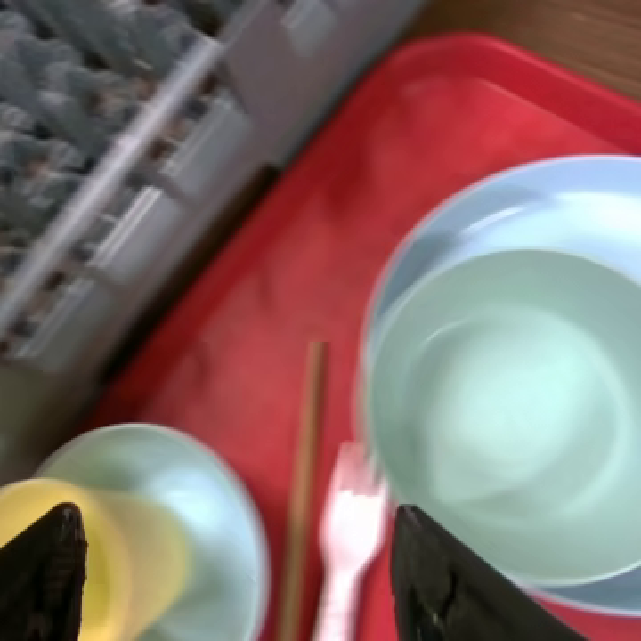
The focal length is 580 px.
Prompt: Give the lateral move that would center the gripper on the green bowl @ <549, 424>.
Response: 0.132 meters right

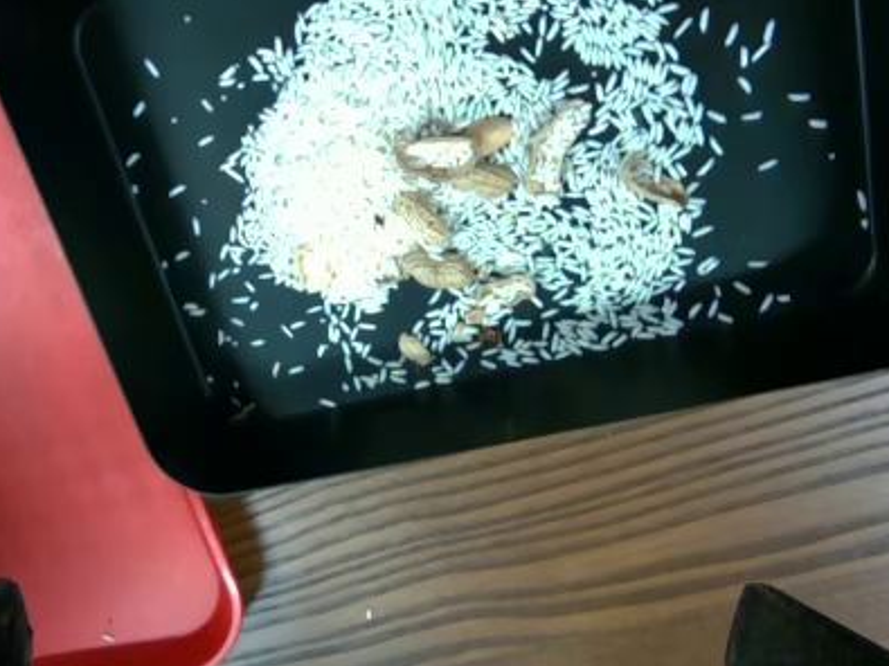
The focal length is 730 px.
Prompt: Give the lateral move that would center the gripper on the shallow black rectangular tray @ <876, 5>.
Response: 0.146 meters right

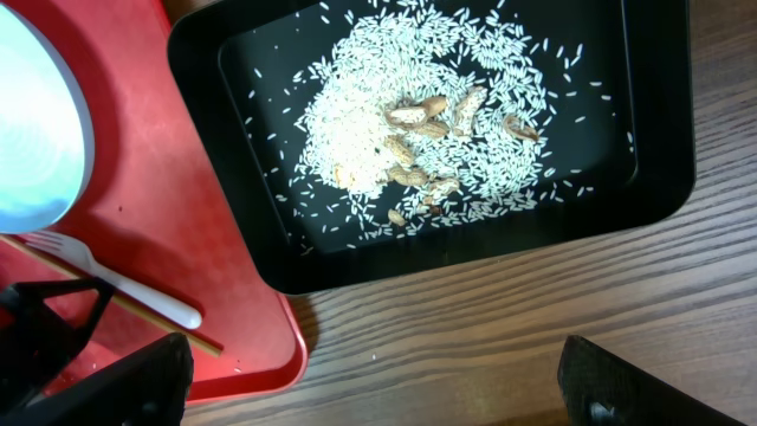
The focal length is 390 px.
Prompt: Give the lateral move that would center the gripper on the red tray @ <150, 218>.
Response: 0.182 meters left

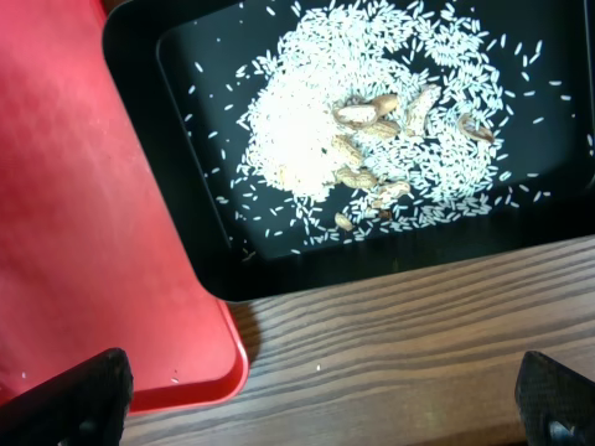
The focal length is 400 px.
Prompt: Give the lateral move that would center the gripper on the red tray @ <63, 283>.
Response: 0.216 meters left

